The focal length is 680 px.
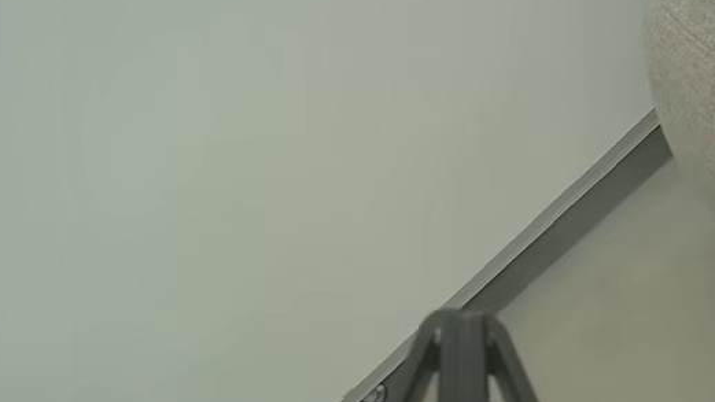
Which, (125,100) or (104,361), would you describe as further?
(104,361)

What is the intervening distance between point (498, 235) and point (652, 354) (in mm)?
210

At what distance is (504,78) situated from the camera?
0.643 m

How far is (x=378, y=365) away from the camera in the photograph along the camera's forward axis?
0.800 metres

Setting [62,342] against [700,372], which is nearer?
[700,372]

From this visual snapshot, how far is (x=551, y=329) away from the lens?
2.342 ft

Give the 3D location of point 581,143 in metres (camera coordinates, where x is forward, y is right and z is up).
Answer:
(0.683, 0.233, 0.060)

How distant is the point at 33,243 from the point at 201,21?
27.2 cm

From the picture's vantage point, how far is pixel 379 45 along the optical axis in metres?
0.617

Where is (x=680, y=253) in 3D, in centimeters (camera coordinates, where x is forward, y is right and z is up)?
(63.4, 32.2, -5.1)

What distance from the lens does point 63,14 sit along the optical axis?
580 millimetres

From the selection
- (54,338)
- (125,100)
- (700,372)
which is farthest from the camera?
(54,338)

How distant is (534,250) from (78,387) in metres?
0.551

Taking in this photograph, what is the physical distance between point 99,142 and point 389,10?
0.922 feet

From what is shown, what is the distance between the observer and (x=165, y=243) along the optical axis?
69.0 cm

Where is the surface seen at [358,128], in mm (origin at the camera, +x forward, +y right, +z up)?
(653, 4, 67)

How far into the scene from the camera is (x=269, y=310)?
2.439ft

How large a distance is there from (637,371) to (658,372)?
2.4cm

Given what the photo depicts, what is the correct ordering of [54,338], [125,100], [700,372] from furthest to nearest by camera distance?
1. [54,338]
2. [125,100]
3. [700,372]

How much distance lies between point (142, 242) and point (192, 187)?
0.080 meters

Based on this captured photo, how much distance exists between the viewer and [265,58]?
0.613 metres

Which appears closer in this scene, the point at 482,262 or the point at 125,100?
the point at 125,100

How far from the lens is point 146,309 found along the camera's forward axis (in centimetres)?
72.6
